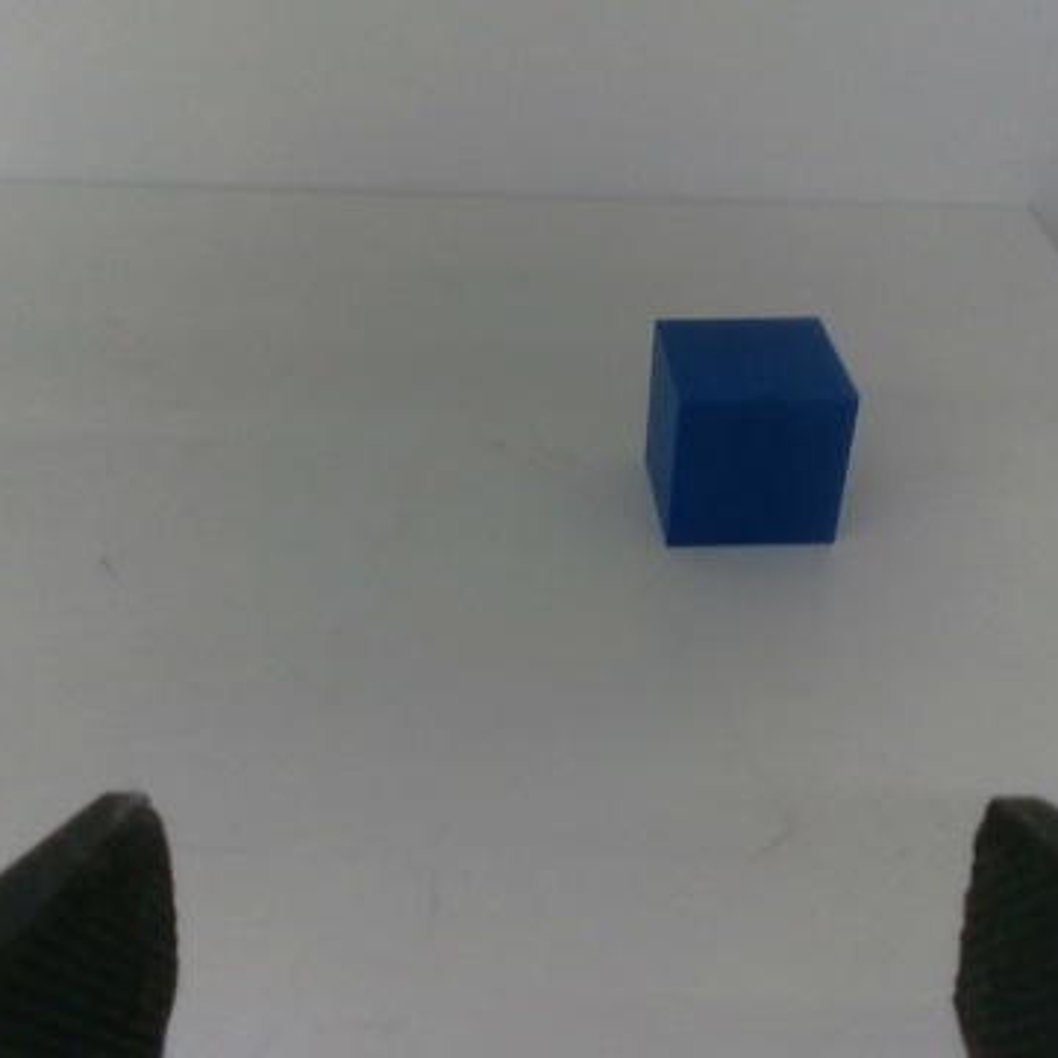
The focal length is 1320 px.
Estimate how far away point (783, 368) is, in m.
0.383
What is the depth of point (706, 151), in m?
0.606
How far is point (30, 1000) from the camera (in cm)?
8.6
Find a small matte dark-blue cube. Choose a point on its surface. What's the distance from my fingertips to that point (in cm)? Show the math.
Where the fingertips would meet: at (568, 894), depth: about 11.9 cm
Small matte dark-blue cube: at (747, 430), depth: about 37.5 cm
Forward = object depth - fingertip depth = 37.5 - 11.9 = 25.6 cm
Right of the fingertips: about 6.7 cm
Down from the fingertips: about -6.2 cm
Total distance = sqrt(forward^2 + right^2 + down^2) = sqrt(25.6^2 + 6.7^2 + (-6.2)^2) = 27.2 cm
